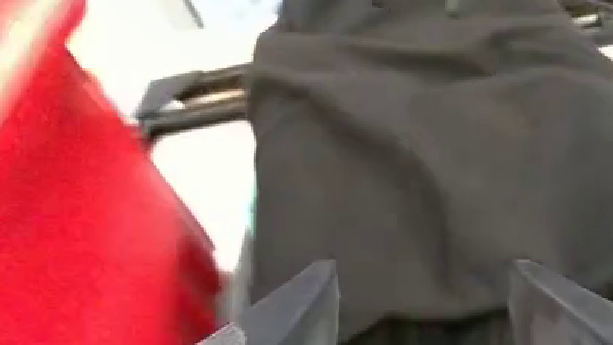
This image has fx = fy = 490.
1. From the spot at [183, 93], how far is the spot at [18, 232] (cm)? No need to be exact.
Close to 34 centimetres.
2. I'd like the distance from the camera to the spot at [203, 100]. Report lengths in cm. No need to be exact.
That's 49 centimetres.
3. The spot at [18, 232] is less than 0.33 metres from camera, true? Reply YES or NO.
YES
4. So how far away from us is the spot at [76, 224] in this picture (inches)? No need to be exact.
The spot at [76, 224] sits about 8 inches away.
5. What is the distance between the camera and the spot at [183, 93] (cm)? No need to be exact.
50 centimetres from the camera.
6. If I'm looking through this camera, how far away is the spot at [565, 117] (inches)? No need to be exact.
That's 7 inches.
